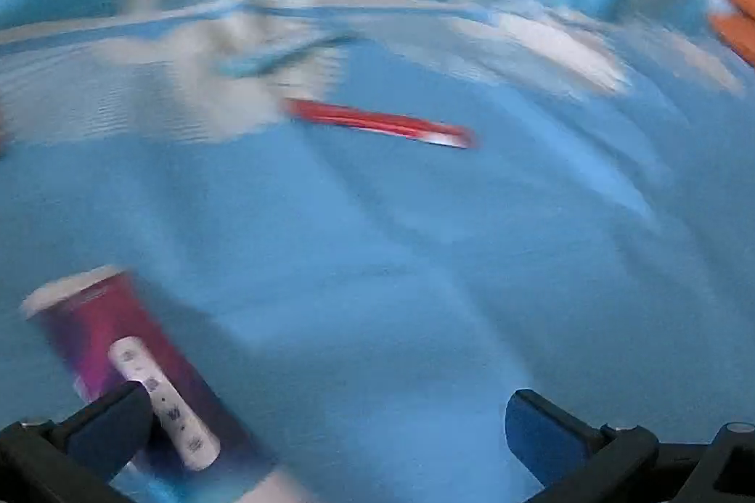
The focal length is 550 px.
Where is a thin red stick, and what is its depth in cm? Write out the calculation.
Position in the image: (378, 122)
Endpoints: (289, 107), (473, 139)
Apparent size = √((473 − 289)² + (139 − 107)²) = 187 px
Physical size ≈ 11.1 cm
Distance from the camera = focal length × physical size / apparent size = 550 × 11.1 / 187 = 32.6 cm
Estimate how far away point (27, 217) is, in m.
0.224
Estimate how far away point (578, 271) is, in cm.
23.1
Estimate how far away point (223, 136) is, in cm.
28.6
